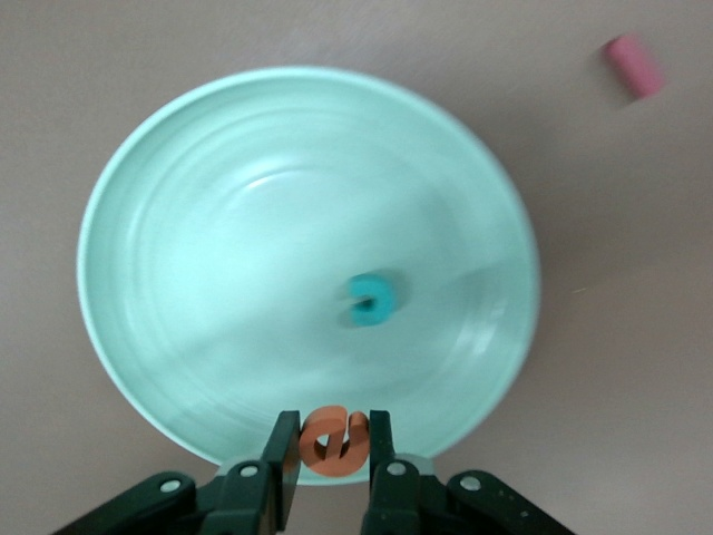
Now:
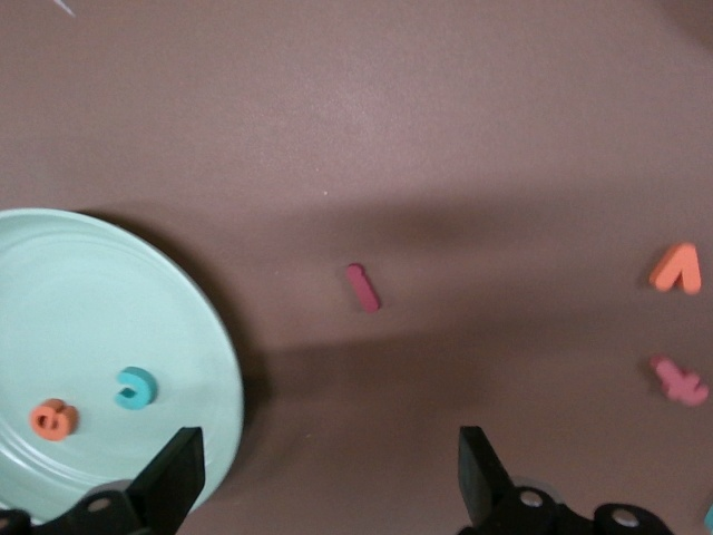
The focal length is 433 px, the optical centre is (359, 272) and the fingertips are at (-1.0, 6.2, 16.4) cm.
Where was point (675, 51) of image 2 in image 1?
out of view
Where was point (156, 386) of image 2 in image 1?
[400, 286]
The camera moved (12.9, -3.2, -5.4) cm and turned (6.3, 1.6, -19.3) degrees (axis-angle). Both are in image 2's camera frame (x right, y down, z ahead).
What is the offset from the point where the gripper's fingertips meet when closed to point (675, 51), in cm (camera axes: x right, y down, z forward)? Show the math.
Match in image 1: out of view, so can't triangulate
Estimated depth ~ 20.0 cm
Right of the camera = (x - centre x) * depth / focal length = (675 - 359) * 20.0 / 433 = 14.6 cm
Down from the camera = (y - centre y) * depth / focal length = (51 - 272) * 20.0 / 433 = -10.2 cm
From the fingertips = (right, down, depth) - fingertips = (14.6, -10.2, 20.0) - (-1.0, 6.2, 16.4) = (15.6, -16.4, 3.6) cm
Between the fingers? no
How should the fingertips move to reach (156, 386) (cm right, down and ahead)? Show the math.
Match in image 1: (400, 286)
Lens distortion: small
With the camera's turn undone = (400, 286) rotated by (-6.3, -1.6, 19.3) degrees = (373, 344)
Parallax in x = 373 - 156 = 217 px
Pixels from centre = 373 - 359 = 14 px
Depth = (focal length * move right - pixels from centre * move ahead) / parallax = (433 * 12.9 - 14 * (-5.4)) / 217 = (5585.7 - (-75.6)) / 217 = 5661.3 / 217 = 26.1 cm
Right of the camera ~ -12.4 cm
Down from the camera ~ 6.9 cm
From the fingertips = (right, down, depth) - fingertips = (-12.4, 6.9, 26.1) - (-1.0, 6.2, 16.4) = (-11.4, 0.7, 9.7) cm
Between the fingers? no
